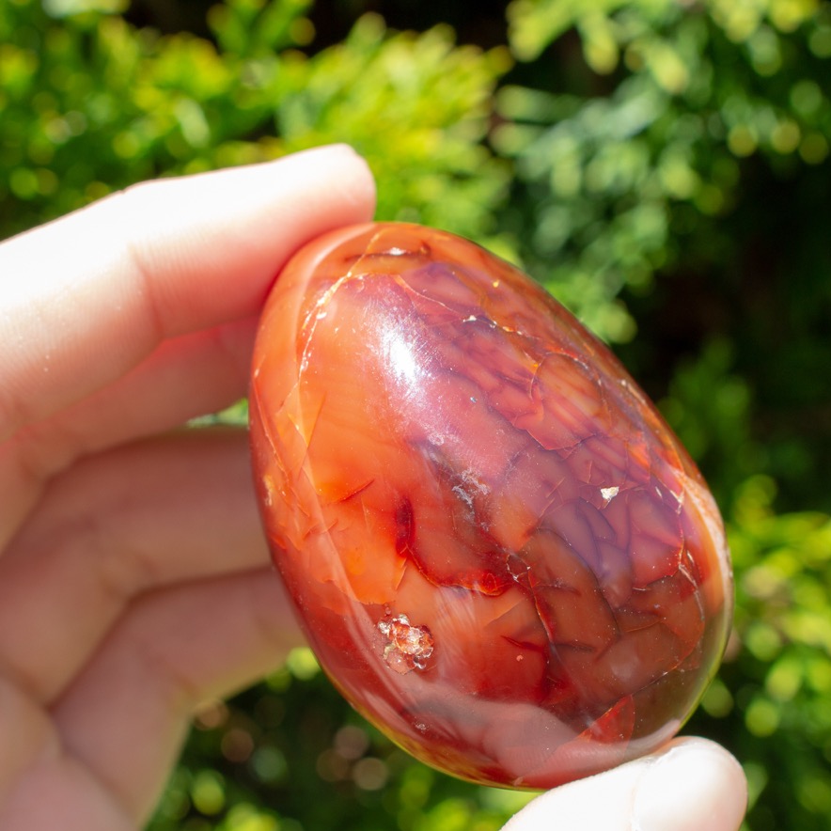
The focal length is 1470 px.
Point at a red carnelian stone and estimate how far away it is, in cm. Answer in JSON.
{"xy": [480, 509], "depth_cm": 14.3}
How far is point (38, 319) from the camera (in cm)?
16.9
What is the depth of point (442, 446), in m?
0.143
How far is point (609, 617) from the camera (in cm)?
14.5
